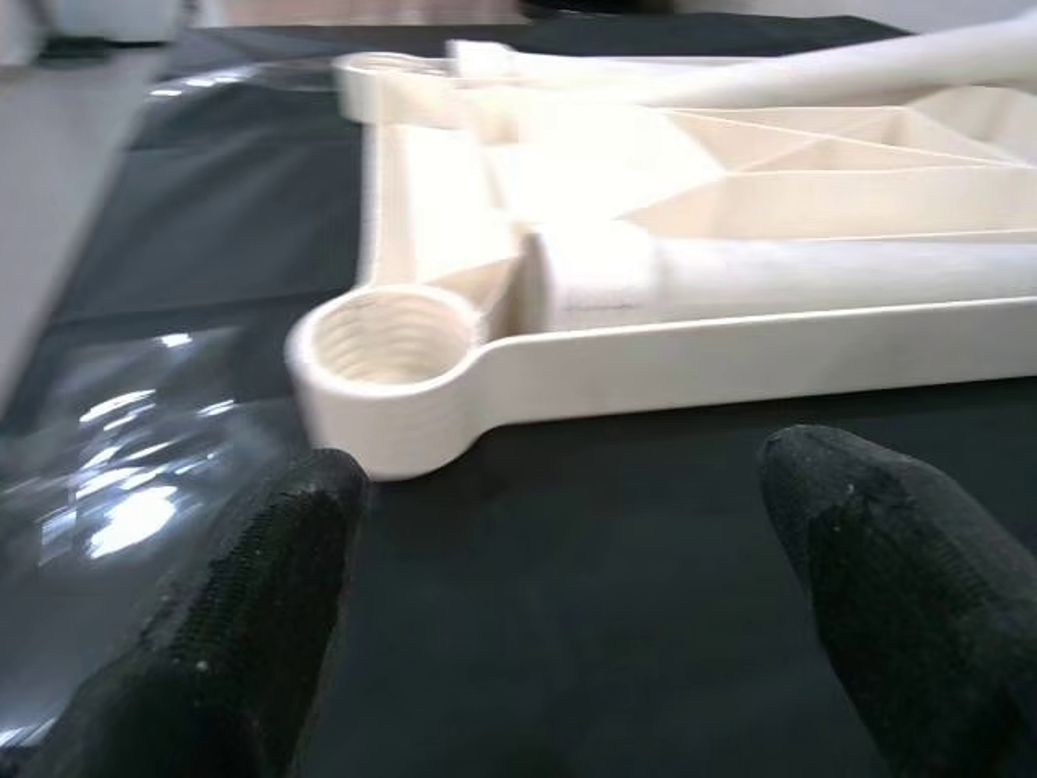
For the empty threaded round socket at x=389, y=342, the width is 5.1 centimeters.
